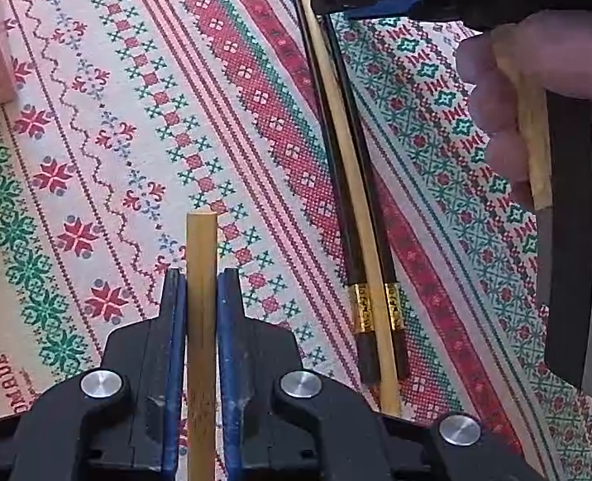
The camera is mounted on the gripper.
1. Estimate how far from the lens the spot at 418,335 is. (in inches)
Depth: 8.7 inches.
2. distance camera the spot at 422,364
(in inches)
The spot at 422,364 sits about 8.6 inches away.
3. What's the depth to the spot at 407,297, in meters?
Approximately 0.225 meters.
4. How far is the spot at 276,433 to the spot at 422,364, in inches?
Best guess: 6.3 inches.
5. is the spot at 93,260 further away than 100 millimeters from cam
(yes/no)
Yes.
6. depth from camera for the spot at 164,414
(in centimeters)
Roughly 7.4 centimeters from the viewpoint.
